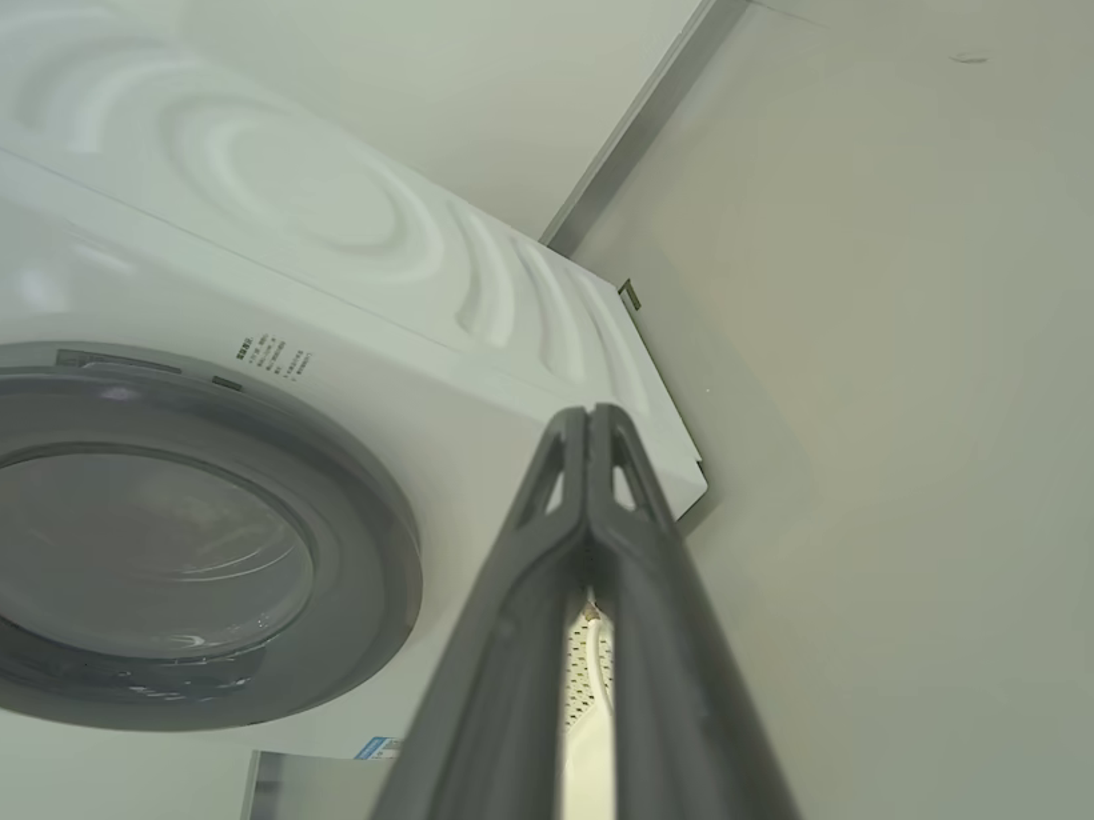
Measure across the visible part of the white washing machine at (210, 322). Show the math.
True span ≈ 63.7 cm
Edges: (155, 729), (244, 80)
Apparent span = √((244 − 155)² + (729 − 80)²) = 655 px
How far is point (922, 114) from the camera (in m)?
0.661
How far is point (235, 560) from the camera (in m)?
0.599
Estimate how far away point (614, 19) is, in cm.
101.4
